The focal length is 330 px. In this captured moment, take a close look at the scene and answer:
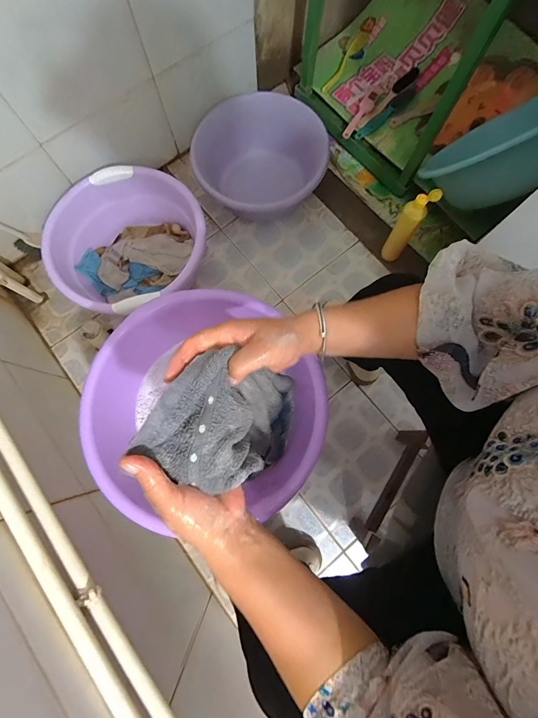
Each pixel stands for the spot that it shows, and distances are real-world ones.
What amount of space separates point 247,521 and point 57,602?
296mm

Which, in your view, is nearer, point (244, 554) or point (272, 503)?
point (244, 554)

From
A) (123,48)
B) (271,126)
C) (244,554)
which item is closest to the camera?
(244,554)

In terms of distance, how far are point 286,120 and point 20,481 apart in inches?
39.94

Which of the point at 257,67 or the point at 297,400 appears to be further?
the point at 257,67

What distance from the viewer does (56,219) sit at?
81.2 centimetres

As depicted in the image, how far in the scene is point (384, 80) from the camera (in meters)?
0.97

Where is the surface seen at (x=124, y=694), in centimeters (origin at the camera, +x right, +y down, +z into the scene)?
(-17.1, 39.6, 38.7)

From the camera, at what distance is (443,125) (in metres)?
0.96

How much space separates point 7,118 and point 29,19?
0.19 metres

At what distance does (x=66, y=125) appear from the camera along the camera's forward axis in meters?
0.81

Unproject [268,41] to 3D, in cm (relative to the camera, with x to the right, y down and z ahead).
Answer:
(-0.2, -90.6, 93.5)

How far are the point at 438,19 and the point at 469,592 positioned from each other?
1343mm

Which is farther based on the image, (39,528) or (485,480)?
(39,528)

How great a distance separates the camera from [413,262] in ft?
3.07

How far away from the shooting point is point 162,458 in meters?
0.28

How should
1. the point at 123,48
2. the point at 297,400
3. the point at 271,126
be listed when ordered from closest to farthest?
the point at 297,400
the point at 123,48
the point at 271,126

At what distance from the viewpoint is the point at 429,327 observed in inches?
13.48

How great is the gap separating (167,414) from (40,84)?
91.1 centimetres

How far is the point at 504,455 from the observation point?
0.29m

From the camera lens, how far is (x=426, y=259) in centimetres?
92.2

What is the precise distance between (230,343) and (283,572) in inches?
8.47

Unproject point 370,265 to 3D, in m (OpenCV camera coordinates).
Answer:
(0.293, -0.270, 0.950)
